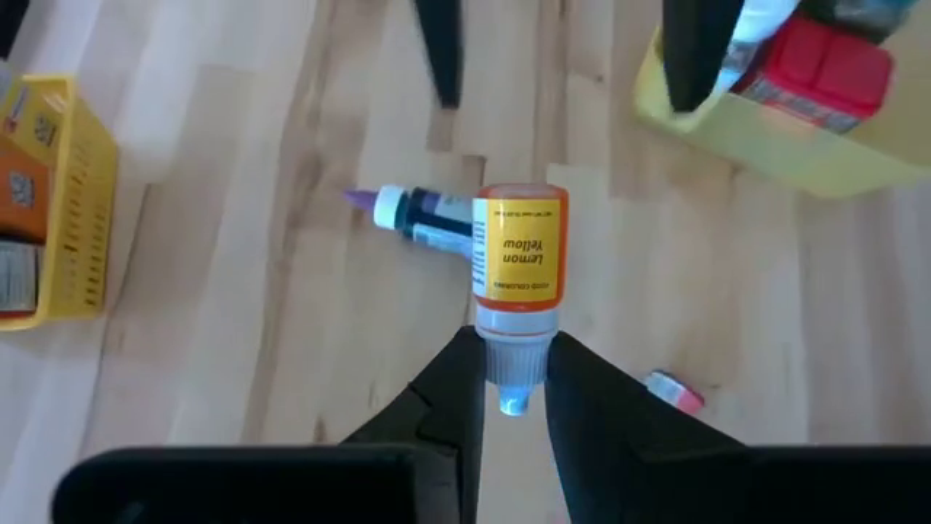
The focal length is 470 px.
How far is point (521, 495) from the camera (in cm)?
28.2
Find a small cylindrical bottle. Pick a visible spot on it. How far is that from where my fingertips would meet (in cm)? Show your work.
Where the fingertips would meet: pixel (513, 348), depth ≈ 11.0 cm
Small cylindrical bottle: pixel (518, 210), depth ≈ 8.7 cm
Forward = object depth − fingertip depth = 8.7 − 11.0 = -2.3 cm
Right of the fingertips ≈ -0.1 cm
Down from the fingertips ≈ -2.9 cm
Straight-line distance = √(forward² + right² + down²) = √((-2.3)² + (-0.1)² + (-2.9)²) = 3.7 cm
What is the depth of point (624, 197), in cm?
32.9
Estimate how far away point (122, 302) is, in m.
0.304
